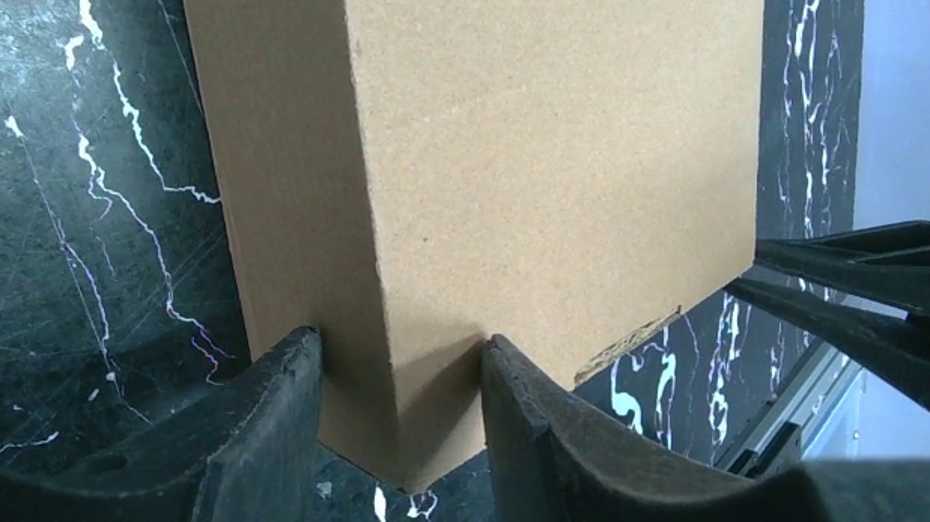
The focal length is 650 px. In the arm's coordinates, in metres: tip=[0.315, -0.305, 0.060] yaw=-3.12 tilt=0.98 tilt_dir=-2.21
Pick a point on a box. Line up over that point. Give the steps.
Box: pixel (479, 60)
Going straight down, the gripper lands at: (397, 343)
Error right in the picture ~ 0.010 m
Error up in the picture ~ 0.062 m
Picture right, in the arm's axes = (cos(yaw), sin(yaw)) = (cos(-3.12), sin(-3.12)) = (-1.000, -0.022)
Picture up, in the arm's axes = (-sin(yaw), cos(yaw)) = (0.022, -1.000)
Move = error right * picture right + error up * picture up = 0.010 * (-1.000, -0.022) + 0.062 * (0.022, -1.000) = (-0.009, -0.062) m
Goal = tip + move = (0.315, -0.305) + (-0.009, -0.062) = (0.306, -0.367) m
Length of the move = sqrt((-0.009)**2 + (-0.062)**2) = 0.063 m
Lined up before the move (within 0.02 m)? 0.063 >= 0.02, so no
